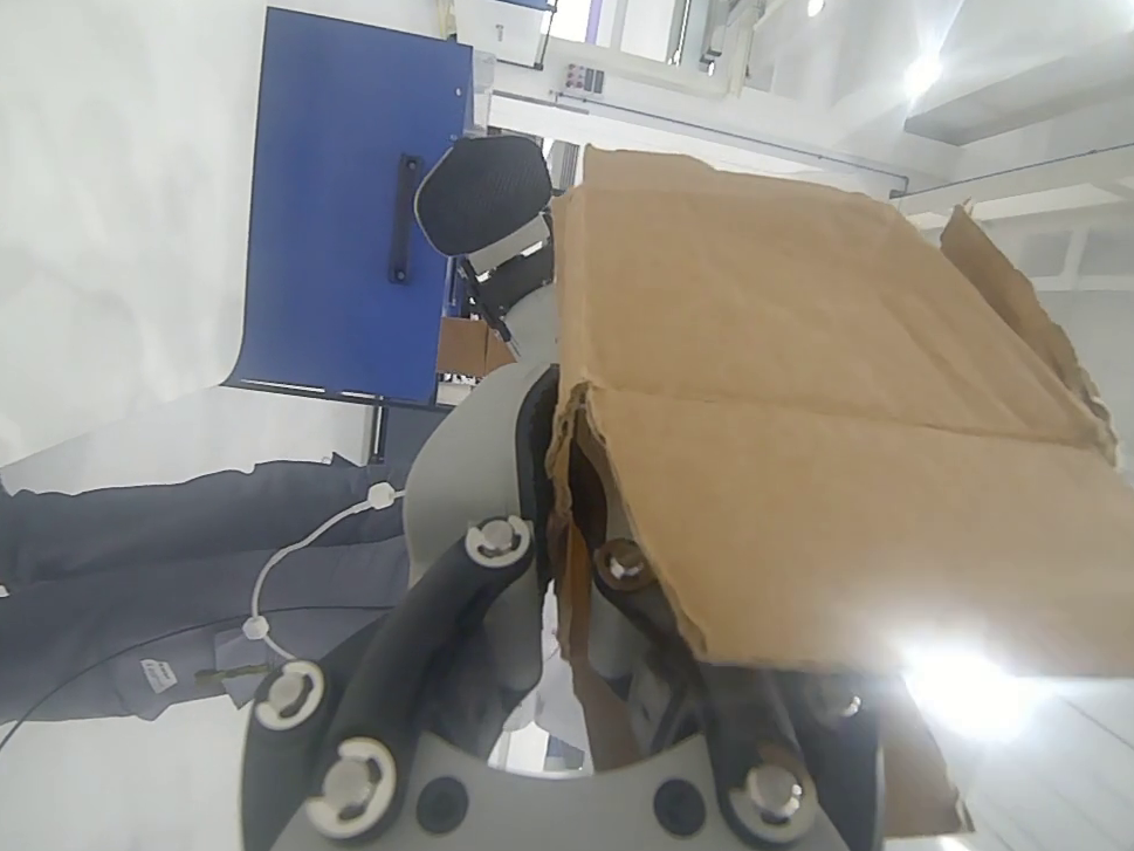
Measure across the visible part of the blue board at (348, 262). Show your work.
Actual size ≈ 39.7 cm
Endpoints: (335, 392), (372, 27)
Apparent size = √((372 - 335)² + (392 - 27)²) = 367 px
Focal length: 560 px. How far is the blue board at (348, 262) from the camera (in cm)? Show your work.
Distance = focal length · actual size / apparent size = 560 · 39.7 / 367 = 60.6 cm
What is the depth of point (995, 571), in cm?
8.2
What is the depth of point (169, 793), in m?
1.840
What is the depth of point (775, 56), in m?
6.069
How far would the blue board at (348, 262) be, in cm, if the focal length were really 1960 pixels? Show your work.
Distance = focal length · actual size / apparent size = 1960 · 39.7 / 367 = 212.0 cm
